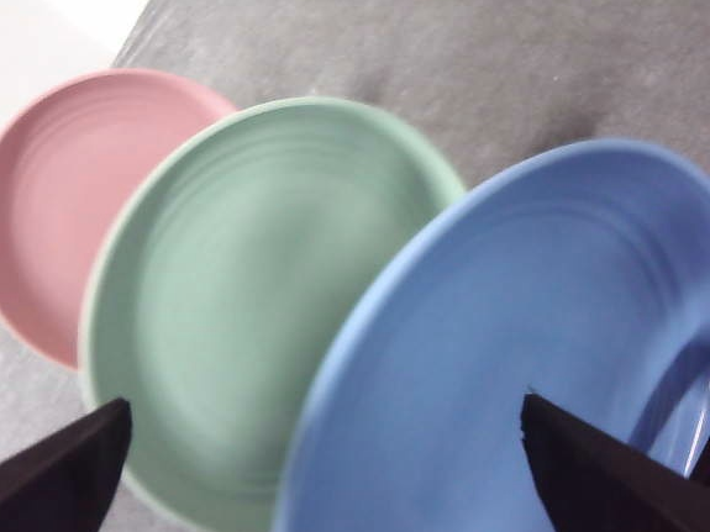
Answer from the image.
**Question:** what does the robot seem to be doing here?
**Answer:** handling plates, maybe stacking or sorting them

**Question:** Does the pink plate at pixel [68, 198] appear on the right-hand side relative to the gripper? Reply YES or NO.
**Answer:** NO

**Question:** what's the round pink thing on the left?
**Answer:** a plate

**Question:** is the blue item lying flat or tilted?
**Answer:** tilted

